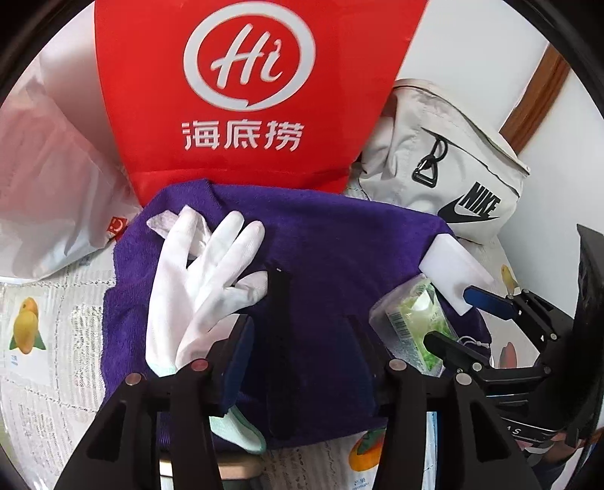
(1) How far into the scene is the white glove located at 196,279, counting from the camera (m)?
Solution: 0.154 meters
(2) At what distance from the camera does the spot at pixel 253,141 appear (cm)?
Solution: 16.8 centimeters
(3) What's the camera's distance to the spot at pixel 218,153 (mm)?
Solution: 172 millimeters
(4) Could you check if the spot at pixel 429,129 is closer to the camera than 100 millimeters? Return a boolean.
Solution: False
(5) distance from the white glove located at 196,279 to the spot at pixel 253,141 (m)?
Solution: 0.117 meters
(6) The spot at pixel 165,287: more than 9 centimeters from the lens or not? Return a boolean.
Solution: True
